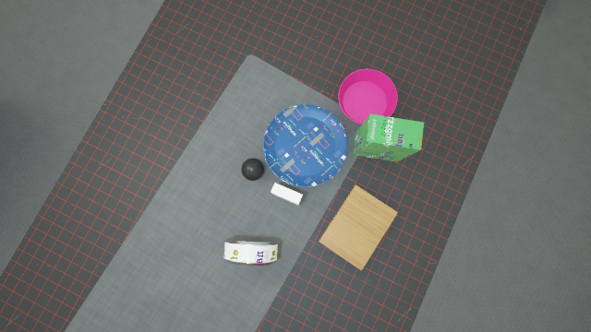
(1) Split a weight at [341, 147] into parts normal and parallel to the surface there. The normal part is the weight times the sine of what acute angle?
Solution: 68°.
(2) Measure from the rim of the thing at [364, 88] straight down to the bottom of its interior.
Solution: 27 mm.
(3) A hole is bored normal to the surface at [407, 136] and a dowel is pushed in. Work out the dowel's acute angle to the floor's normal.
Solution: 0°.
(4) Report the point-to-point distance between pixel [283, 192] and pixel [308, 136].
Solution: 134 mm.
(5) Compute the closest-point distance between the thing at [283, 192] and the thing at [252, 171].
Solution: 31 mm.
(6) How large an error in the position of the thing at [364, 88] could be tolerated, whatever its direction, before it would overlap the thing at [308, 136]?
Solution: 17 mm.
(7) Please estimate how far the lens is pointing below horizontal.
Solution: 82°.
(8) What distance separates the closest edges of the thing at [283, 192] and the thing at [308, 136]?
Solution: 11 mm.
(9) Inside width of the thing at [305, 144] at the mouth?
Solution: 149 mm.
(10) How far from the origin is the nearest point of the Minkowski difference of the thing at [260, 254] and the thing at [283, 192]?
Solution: 68 mm.
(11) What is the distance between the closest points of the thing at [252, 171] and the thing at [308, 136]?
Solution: 8 mm.
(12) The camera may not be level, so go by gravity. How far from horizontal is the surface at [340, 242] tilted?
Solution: 0°.
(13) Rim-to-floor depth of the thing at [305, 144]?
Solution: 9 mm.
